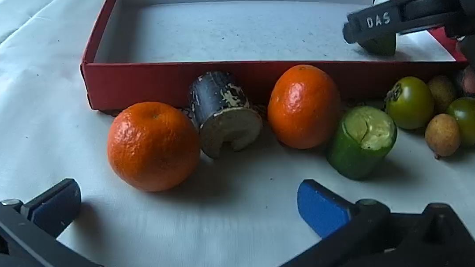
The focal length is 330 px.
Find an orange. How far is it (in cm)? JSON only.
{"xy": [153, 142], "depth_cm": 13.9}
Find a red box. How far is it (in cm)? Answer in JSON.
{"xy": [119, 77], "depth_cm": 19.0}
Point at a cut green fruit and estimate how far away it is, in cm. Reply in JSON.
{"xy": [366, 132], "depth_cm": 14.8}
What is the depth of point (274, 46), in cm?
26.7
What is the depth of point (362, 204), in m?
0.093
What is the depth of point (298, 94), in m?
0.159
